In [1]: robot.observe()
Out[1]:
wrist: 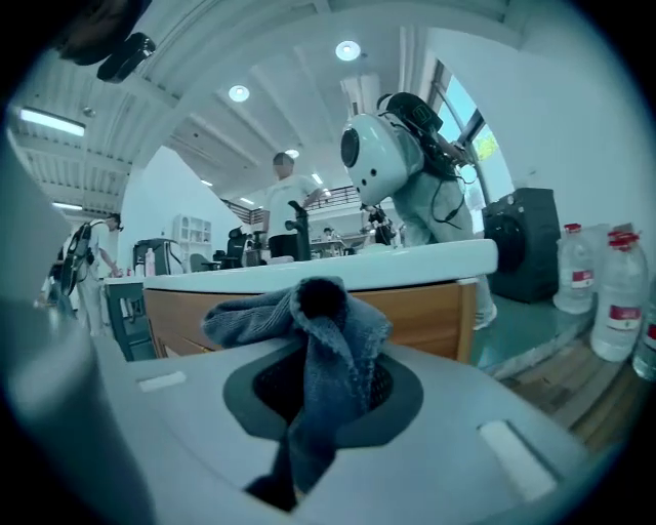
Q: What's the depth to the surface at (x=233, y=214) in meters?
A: approx. 4.8 metres
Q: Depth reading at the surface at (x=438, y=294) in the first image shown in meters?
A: approx. 0.1 metres
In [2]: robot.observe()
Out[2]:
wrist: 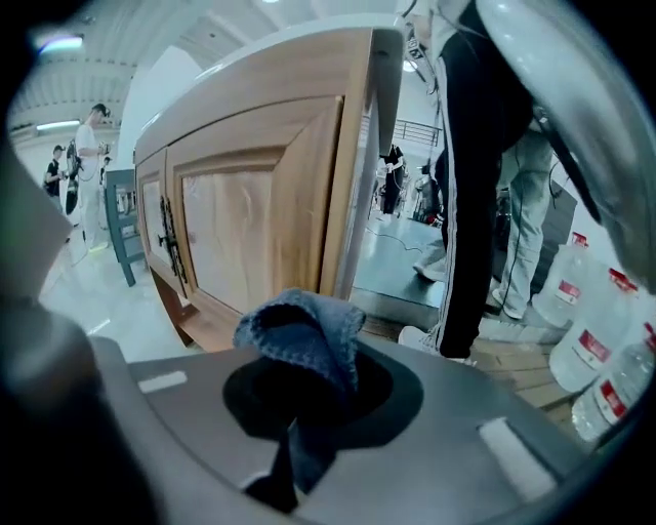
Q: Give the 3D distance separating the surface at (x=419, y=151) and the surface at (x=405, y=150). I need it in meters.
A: approx. 0.5 metres
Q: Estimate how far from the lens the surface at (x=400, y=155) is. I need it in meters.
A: approx. 2.3 metres
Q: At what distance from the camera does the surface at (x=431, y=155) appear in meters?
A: approx. 4.4 metres
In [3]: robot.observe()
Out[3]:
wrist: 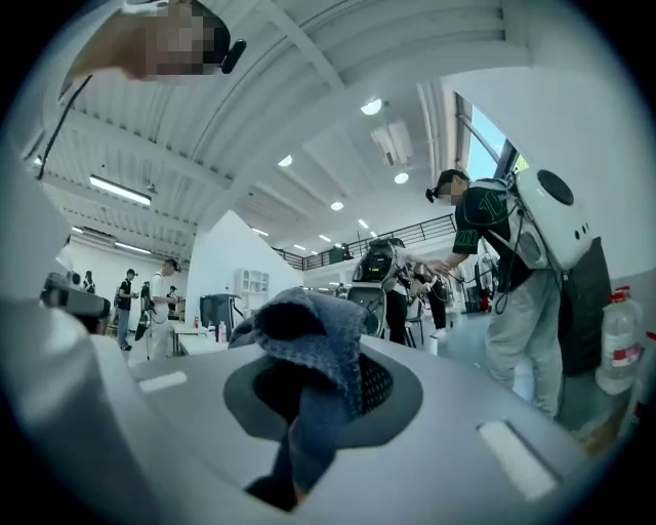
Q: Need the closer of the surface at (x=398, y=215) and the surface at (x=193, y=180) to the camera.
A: the surface at (x=193, y=180)
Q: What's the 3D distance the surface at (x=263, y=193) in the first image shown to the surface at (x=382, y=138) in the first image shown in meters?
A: approx. 8.2 metres
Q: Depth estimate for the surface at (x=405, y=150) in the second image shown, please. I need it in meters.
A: approx. 4.6 metres
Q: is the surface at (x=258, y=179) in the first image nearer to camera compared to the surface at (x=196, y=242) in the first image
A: no
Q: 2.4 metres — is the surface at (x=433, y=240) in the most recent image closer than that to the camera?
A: no
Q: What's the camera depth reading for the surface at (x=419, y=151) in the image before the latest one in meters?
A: approx. 4.5 metres
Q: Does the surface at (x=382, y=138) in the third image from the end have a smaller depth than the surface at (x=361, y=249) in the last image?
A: yes
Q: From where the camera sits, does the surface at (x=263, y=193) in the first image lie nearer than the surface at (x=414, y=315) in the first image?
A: no
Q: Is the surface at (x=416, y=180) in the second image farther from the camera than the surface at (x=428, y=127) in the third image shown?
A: yes
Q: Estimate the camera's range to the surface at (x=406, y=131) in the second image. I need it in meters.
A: approx. 4.4 metres
